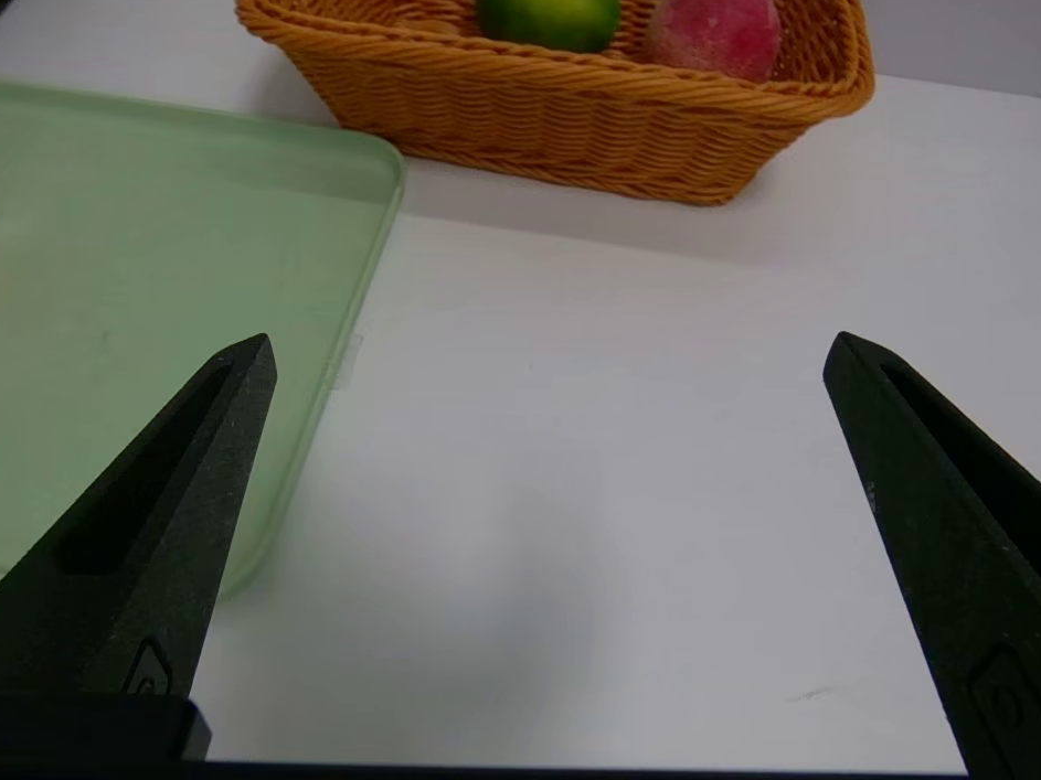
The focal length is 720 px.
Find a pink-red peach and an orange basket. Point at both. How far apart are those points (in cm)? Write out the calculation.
Pink-red peach: pixel (713, 31), depth ≈ 35.8 cm
Orange basket: pixel (605, 121), depth ≈ 33.7 cm
Offset across the image ≈ 7.9 cm
Depth offset = 35.8 − 33.7 = 2.1 cm
Straight-line distance = √(offset across the image² + depth offset²) = √(7.9² + 2.1²) = 8.2 cm
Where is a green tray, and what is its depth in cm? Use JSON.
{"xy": [193, 221], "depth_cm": 35.9}
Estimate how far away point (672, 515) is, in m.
0.281
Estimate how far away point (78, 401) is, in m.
0.296
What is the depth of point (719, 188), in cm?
37.0
